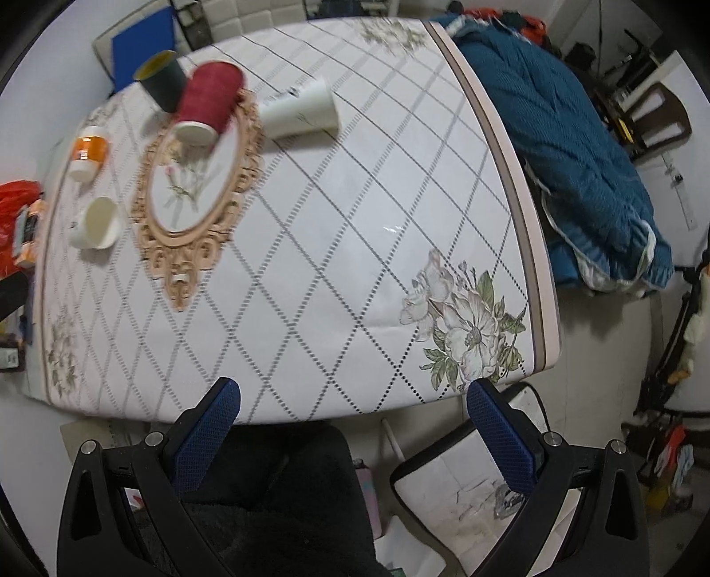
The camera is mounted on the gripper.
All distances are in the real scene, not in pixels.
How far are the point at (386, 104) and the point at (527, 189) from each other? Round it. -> Around 22 centimetres
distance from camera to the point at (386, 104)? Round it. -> Around 29 centimetres
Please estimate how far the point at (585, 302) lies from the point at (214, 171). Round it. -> Around 153 centimetres
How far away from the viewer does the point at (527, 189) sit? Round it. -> Around 28 centimetres
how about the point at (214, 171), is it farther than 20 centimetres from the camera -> Yes
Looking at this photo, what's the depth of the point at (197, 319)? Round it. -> Around 26 centimetres
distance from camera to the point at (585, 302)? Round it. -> Around 100 centimetres
